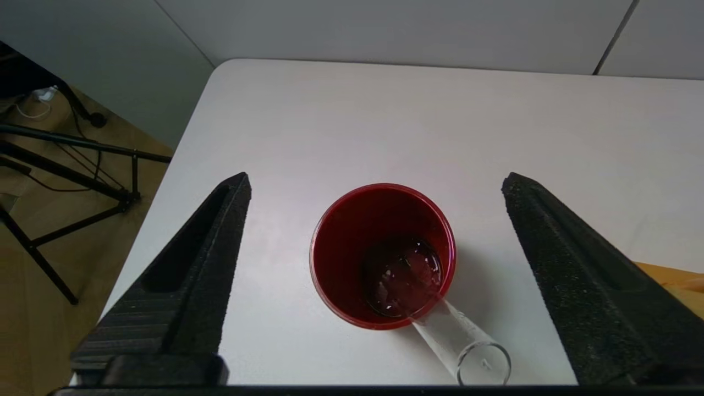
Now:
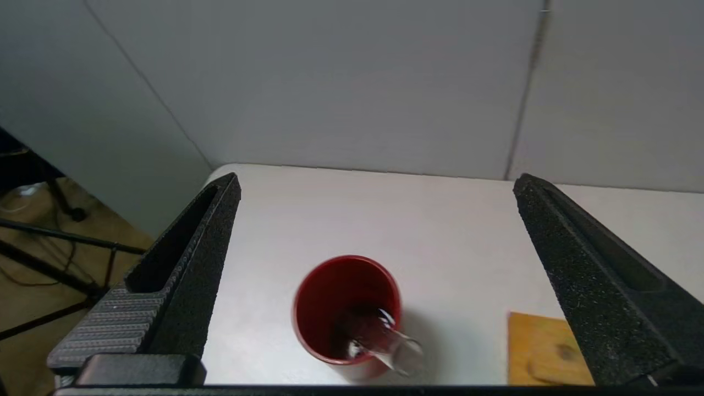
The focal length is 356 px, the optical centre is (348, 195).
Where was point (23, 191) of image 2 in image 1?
[41, 96]
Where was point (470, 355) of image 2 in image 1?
[529, 301]
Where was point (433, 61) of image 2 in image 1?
out of view
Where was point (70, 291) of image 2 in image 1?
[103, 197]
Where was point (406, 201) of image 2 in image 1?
[453, 105]
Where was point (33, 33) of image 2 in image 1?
out of view
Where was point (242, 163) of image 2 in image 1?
[247, 58]
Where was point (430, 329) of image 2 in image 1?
[480, 268]
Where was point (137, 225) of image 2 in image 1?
[149, 133]
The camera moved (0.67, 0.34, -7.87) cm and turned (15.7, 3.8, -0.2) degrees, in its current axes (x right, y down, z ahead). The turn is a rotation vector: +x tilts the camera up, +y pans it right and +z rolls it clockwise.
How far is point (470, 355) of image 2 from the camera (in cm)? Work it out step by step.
Match in image 1: (529, 301)
Lens distortion: small
With the camera's turn undone = (529, 301) rotated by (-15.7, -3.8, 0.2) degrees = (521, 415)
Shift in y = 415 − 355 = 60 px
Pixels from centre = 415 − 195 = 220 px
Depth = (focal length × move down − pixels from centre × move ahead) ÷ shift = (356 × 0.34 − 220 × (-7.87)) ÷ 60 = (121.04 − (-1731.4)) ÷ 60 = 1852.44 ÷ 60 = 30.9 cm
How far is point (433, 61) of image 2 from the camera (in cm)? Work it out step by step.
Match in image 1: out of view, so can't triangulate
Depth by eye ≈ 30.7 cm
